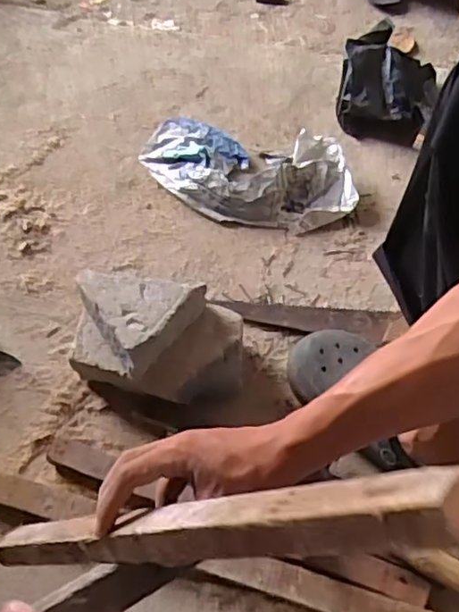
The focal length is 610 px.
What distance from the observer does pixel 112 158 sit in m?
1.045

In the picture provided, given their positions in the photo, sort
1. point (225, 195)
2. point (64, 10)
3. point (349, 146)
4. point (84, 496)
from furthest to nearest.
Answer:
1. point (64, 10)
2. point (349, 146)
3. point (225, 195)
4. point (84, 496)

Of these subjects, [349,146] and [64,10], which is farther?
[64,10]

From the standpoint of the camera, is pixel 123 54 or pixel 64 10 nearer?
pixel 123 54

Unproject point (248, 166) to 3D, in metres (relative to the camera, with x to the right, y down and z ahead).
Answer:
(0.033, -0.237, 1.026)

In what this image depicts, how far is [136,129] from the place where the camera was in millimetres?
1083

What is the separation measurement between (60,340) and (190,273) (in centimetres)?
20.2

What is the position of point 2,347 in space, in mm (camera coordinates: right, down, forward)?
(-298, 52, 842)

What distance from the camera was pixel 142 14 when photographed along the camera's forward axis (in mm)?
1337

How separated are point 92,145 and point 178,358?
0.494 meters

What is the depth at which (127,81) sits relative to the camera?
1150 millimetres

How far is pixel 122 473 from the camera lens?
1.485 feet

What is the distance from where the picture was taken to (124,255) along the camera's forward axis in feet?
3.030

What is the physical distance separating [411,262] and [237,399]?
1.027 feet

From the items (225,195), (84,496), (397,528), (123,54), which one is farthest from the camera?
(123,54)

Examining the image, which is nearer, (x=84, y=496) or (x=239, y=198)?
(x=84, y=496)

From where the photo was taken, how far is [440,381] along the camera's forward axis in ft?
1.281

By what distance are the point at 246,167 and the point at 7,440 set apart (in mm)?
549

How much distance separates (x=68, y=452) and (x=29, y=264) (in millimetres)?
310

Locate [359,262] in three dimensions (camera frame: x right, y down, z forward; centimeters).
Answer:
(19.8, -6.7, 92.3)

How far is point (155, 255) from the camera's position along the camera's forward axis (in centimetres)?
92.4

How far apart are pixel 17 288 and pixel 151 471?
528mm

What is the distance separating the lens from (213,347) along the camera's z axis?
0.757 meters
